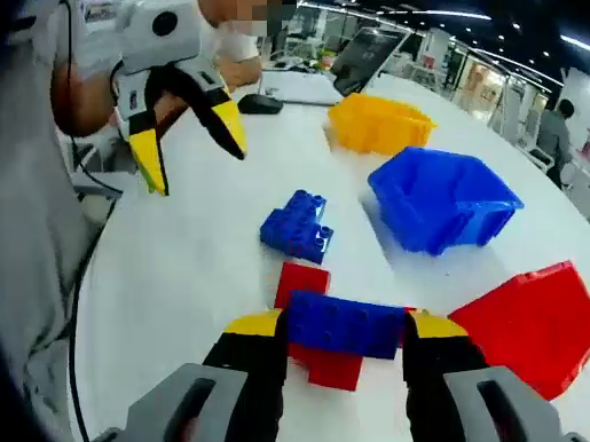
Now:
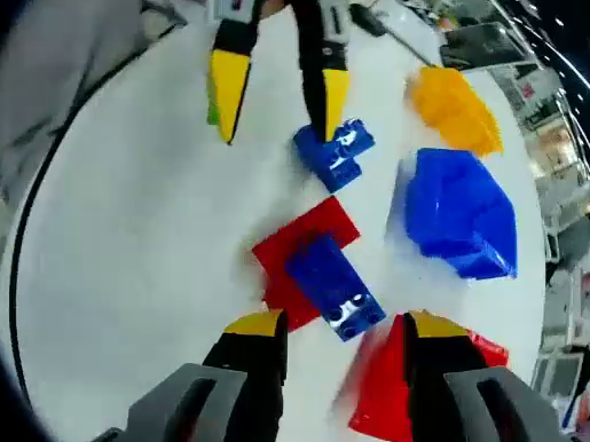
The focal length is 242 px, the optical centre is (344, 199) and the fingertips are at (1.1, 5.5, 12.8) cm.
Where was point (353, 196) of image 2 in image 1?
[338, 252]
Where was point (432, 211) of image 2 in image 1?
[411, 214]
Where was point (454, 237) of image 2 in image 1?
[444, 220]
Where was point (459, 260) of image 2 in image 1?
[467, 234]
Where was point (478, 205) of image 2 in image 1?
[449, 181]
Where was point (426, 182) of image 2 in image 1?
[391, 196]
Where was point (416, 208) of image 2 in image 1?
[397, 223]
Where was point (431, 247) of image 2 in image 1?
[435, 244]
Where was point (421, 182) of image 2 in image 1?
[386, 200]
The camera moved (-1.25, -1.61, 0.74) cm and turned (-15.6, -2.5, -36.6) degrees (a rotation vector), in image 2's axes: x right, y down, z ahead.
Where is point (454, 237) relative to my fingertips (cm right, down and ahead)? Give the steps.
Match in image 1: (444, 220)
Lens distortion: small
Corrected for the turn = (444, 220) rotated by (15.6, 2.5, 36.6) degrees = (442, 217)
Parallax in y = 217 − 237 = -20 px
Pixels from centre = 217 − 199 = 18 px
Depth = (focal length × move down − pixels from centre × move ahead) / parallax = (242 × (-1.61) − 18 × 0.74) / (-20) = (-389.62 − 13.32) / (-20) = -402.94 / (-20) = 20.1 cm
Right of the camera ≈ 9.9 cm
Down from the camera ≈ 3.4 cm
Offset = (right, down, depth) − fingertips = (9.9, 3.4, 20.1) − (1.1, 5.5, 12.8) = (8.8, -2.1, 7.3) cm
Between the fingers? no
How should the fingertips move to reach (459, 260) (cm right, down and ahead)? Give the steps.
Match in image 1: (467, 234)
Lens distortion: too large to triangulate
Depth by eye ≈ 26.4 cm
Right of the camera ≈ 14.0 cm
Down from the camera ≈ 7.4 cm
Offset = (right, down, depth) − fingertips = (14.0, 7.4, 26.4) − (1.1, 5.5, 12.8) = (12.9, 1.9, 13.6) cm
Between the fingers? no
